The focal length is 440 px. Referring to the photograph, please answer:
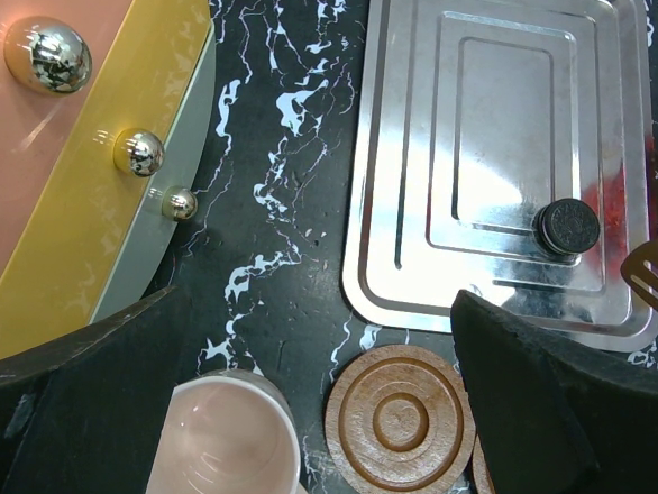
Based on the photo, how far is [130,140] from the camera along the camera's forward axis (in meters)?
0.195

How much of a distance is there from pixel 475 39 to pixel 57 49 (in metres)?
0.364

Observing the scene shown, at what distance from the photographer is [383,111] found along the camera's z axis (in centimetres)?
36.7

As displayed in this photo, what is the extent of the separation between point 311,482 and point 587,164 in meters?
0.342

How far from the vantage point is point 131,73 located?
0.189 m

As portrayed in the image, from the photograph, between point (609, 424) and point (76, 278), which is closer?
point (609, 424)

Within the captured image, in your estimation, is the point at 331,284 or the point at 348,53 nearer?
the point at 331,284

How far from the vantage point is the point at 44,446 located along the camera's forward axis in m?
0.073

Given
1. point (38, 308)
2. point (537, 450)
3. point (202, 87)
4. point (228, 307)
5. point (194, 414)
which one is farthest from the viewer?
point (228, 307)

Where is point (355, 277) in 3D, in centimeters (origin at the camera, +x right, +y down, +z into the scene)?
(2.0, 2.3, 33.5)

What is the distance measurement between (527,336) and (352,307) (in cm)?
23.9

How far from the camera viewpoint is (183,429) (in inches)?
11.72

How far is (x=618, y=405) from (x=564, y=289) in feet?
1.068

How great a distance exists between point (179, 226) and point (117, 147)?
144 mm

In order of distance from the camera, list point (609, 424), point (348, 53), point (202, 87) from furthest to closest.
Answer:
point (348, 53) > point (202, 87) > point (609, 424)

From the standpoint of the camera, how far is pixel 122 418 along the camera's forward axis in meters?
0.101

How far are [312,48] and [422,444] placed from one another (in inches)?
12.86

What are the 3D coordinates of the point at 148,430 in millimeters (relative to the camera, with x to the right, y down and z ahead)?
(-48, 49, 116)

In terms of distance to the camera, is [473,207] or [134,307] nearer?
[134,307]

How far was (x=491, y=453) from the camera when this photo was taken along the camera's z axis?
0.113 metres

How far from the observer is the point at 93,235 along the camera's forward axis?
7.85 inches

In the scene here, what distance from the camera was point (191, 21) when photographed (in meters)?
0.232

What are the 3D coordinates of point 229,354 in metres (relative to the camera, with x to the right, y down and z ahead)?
(-0.072, 0.078, 0.319)
